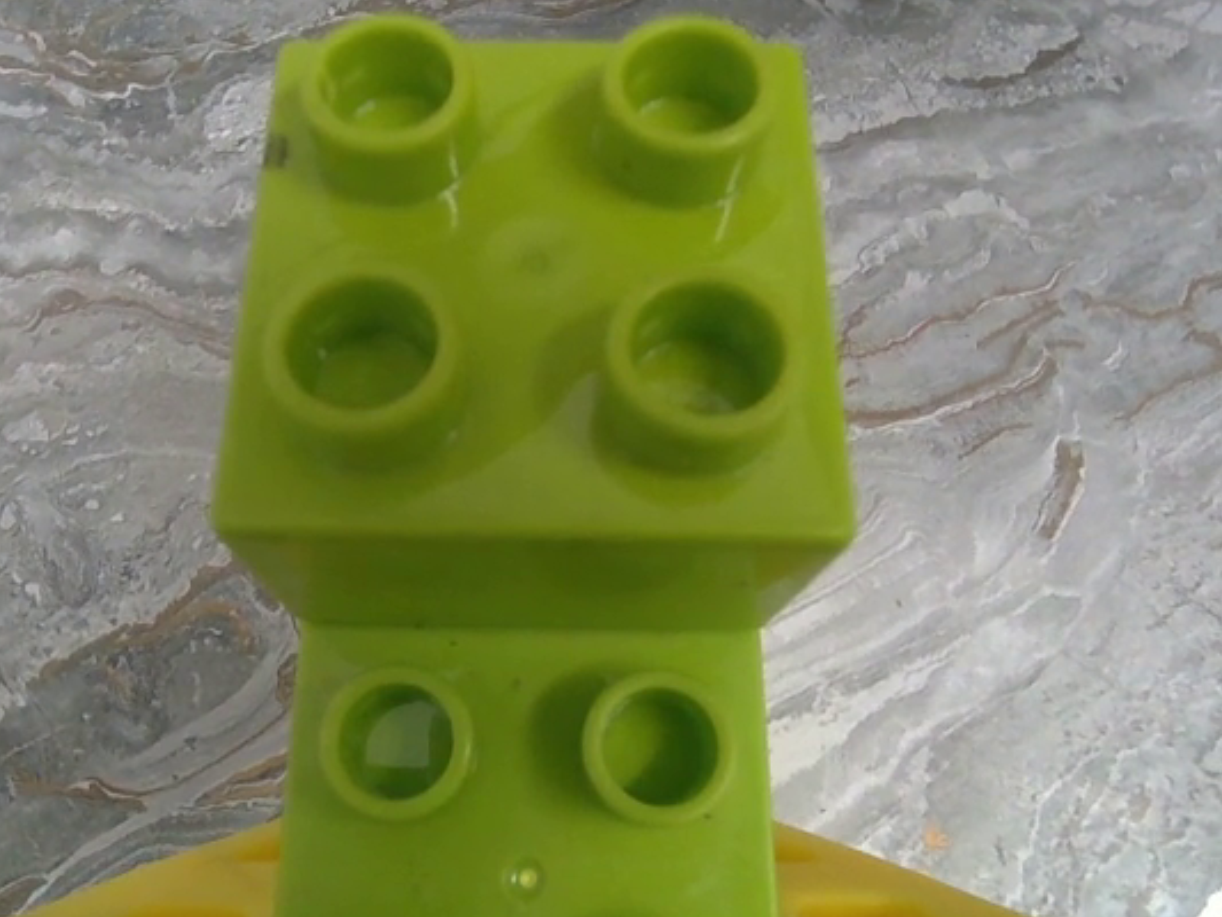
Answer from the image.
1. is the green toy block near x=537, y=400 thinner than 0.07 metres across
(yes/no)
yes
